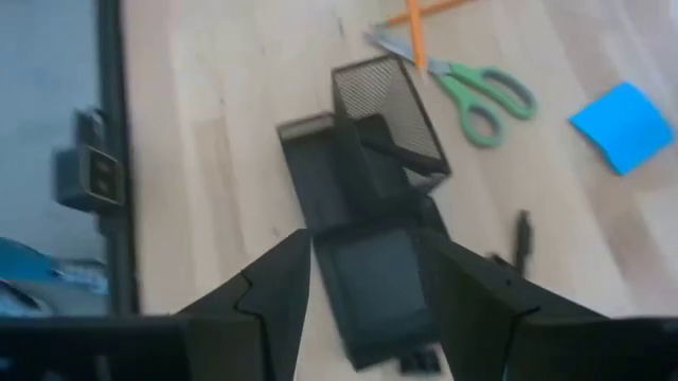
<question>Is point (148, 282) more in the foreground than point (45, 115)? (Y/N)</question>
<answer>Y.</answer>
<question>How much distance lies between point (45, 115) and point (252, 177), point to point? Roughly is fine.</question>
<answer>1350 mm.</answer>
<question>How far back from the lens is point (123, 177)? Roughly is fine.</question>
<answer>317 mm.</answer>
